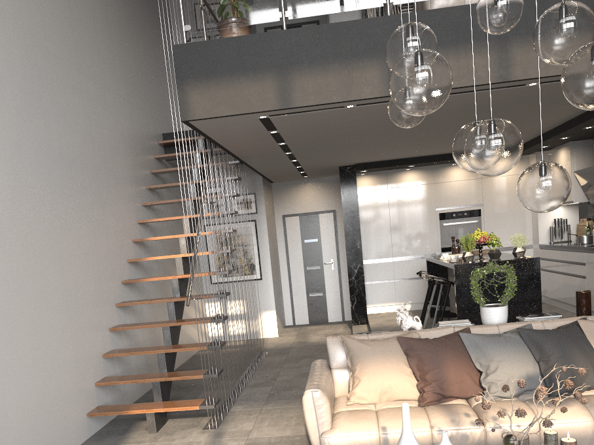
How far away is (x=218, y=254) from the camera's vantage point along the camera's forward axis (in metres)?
9.52

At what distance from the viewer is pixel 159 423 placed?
498 cm

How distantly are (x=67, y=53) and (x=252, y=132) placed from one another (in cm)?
187

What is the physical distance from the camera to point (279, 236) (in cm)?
1066

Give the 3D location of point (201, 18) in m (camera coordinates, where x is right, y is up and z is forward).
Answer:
(-0.78, 1.64, 4.99)

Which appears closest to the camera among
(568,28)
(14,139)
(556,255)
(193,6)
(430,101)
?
(430,101)

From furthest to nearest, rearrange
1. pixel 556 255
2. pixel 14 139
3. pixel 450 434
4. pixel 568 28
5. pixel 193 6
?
pixel 556 255, pixel 193 6, pixel 14 139, pixel 450 434, pixel 568 28

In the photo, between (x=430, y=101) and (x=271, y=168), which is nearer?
(x=430, y=101)

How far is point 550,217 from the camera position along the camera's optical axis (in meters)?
8.93

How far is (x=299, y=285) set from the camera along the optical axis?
1059 cm

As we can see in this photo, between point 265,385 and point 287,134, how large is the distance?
2714 mm

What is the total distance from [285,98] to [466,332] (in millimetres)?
2334

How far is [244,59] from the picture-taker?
16.0ft

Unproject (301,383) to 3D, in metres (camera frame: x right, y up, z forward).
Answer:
(0.05, -1.78, 6.18)

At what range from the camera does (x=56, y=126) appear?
5.24m

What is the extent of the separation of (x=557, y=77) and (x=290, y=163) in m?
4.07

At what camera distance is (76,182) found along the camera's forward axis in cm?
546

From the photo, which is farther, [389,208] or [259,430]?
[389,208]

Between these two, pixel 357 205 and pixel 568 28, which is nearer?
pixel 568 28

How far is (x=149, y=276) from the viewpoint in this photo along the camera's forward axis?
7046 mm

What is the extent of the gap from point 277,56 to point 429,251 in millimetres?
5382

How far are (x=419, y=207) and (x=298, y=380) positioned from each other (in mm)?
4171

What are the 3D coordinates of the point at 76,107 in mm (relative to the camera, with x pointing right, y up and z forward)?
(-2108, 1084, 5712)
